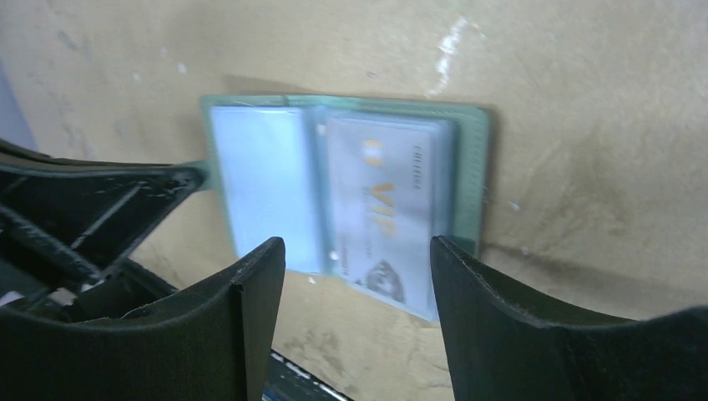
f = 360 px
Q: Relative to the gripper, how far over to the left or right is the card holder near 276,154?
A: 4.1 cm to the left to line up with the card holder near 276,154.
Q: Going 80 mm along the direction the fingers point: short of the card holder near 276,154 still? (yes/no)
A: no
